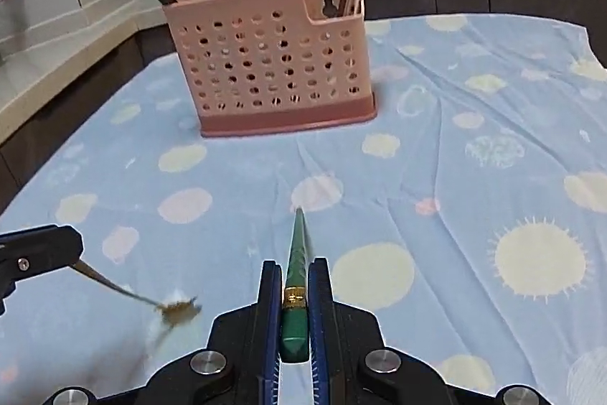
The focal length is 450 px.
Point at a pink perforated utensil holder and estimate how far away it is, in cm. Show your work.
Position in the image: (264, 60)
Edge pixels: (182, 64), (366, 40)
Size in the image = sqrt((366 - 182)^2 + (64 - 40)^2) = 186 px
Real size: about 17.8 cm
Distance = focal length * real size / size in the image = 450 * 17.8 / 186 = 43.1 cm
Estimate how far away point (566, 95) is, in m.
0.394
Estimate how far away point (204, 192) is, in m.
0.374
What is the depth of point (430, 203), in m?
0.309
